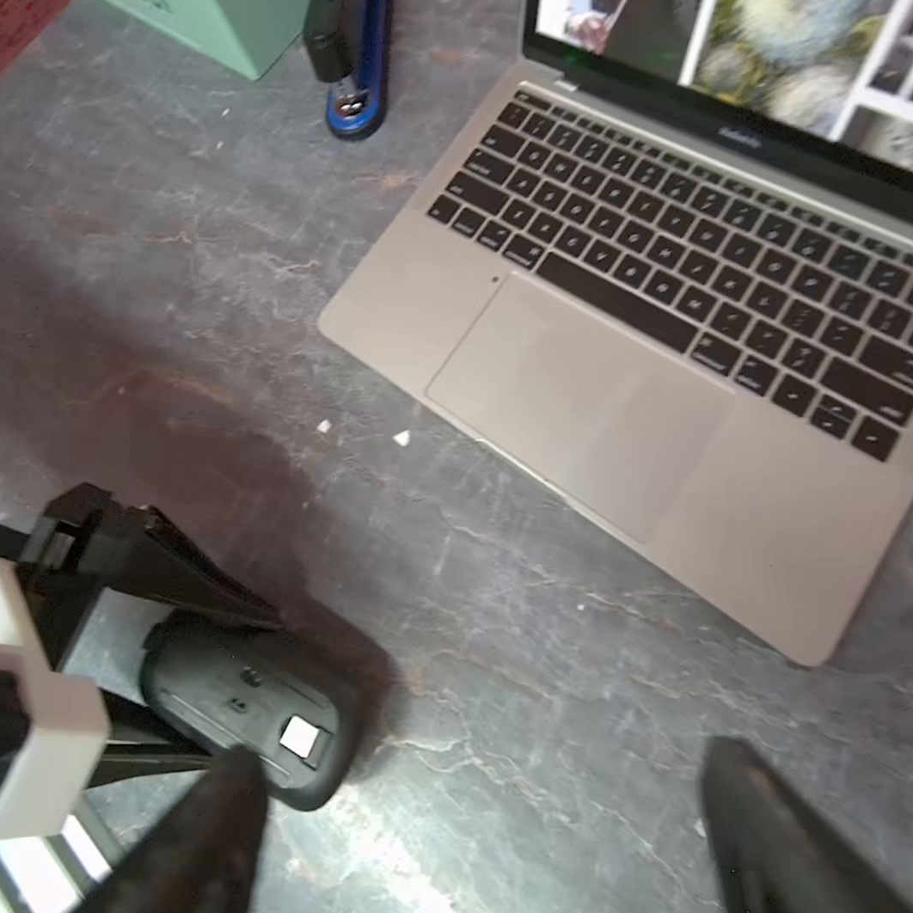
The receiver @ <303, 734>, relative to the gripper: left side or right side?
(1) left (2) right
1
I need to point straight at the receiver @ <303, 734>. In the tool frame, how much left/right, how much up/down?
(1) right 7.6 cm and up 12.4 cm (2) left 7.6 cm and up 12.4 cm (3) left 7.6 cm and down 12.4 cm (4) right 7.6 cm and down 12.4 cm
3
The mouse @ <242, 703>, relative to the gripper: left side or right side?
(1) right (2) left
2
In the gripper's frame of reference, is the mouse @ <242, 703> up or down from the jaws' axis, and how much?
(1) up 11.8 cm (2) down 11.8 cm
2
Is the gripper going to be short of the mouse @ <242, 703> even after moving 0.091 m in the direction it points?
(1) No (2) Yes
2
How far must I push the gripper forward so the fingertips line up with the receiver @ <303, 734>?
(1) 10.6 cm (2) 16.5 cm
1
